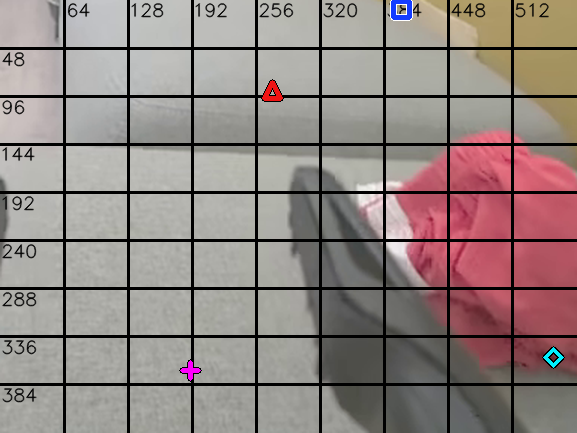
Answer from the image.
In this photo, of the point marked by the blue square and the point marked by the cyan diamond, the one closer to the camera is the point marked by the cyan diamond.
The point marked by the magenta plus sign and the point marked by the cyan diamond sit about 0.176 meters from each other.
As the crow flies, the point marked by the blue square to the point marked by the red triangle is 0.680 meters.
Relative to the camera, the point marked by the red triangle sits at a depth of 0.793 meters.
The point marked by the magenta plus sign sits 0.333 meters from the camera.
